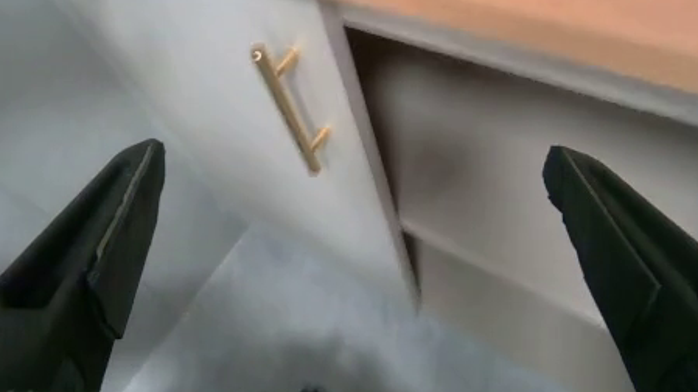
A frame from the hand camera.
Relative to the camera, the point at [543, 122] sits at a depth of 0.609 m.
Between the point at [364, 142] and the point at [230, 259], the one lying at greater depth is the point at [230, 259].
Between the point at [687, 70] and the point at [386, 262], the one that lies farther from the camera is the point at [386, 262].
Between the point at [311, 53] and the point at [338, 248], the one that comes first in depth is the point at [311, 53].
